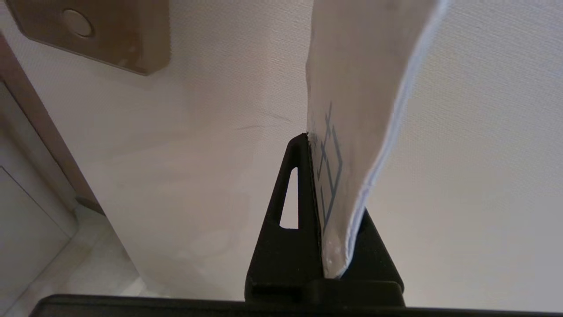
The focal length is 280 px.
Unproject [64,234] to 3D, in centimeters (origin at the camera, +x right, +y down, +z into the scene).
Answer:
(-60.9, 22.1, 80.3)

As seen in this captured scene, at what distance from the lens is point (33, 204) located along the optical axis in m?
0.675

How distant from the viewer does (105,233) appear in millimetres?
845

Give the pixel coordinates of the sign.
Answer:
(352, 132)

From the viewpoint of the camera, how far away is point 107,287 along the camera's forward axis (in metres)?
0.750

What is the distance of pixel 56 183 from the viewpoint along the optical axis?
2.379 feet

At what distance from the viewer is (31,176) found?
644 millimetres

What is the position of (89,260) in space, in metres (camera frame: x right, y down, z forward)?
(-0.525, 0.288, 0.780)

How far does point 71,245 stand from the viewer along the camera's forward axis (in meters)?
0.805

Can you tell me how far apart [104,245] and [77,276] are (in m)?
0.096

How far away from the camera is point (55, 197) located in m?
0.735

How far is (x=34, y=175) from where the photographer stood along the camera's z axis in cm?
65.2
